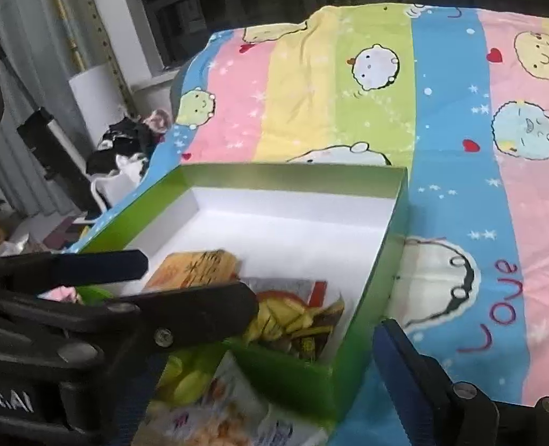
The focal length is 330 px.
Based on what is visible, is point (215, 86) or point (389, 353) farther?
point (215, 86)

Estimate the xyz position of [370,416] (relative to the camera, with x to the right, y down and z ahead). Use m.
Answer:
(0.061, 0.121, 0.178)

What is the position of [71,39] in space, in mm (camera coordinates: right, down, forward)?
(-803, -742, 994)

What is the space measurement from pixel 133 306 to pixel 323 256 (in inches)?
9.89

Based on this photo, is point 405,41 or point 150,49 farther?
point 150,49

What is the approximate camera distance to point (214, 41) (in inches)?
24.43

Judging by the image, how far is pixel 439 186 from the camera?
35.7 centimetres

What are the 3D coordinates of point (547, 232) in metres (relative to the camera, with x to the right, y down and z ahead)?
(0.271, 0.006, 0.248)

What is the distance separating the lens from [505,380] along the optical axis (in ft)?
0.533

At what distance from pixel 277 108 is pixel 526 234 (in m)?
0.412

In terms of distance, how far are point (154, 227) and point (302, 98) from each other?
307 millimetres

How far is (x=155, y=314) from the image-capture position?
82mm

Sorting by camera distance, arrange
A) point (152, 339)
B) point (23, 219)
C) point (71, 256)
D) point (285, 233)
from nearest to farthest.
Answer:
point (152, 339)
point (71, 256)
point (285, 233)
point (23, 219)

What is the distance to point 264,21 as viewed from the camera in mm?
1090

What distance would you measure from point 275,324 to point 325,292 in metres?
0.093

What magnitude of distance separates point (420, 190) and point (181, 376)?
31.8cm

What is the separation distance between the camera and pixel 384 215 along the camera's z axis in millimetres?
311

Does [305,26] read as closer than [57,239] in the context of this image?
Yes

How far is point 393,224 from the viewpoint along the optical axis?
0.225m

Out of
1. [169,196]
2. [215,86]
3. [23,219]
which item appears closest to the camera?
[169,196]

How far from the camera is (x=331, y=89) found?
0.488m

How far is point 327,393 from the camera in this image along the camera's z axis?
151mm

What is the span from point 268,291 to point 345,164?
0.135m
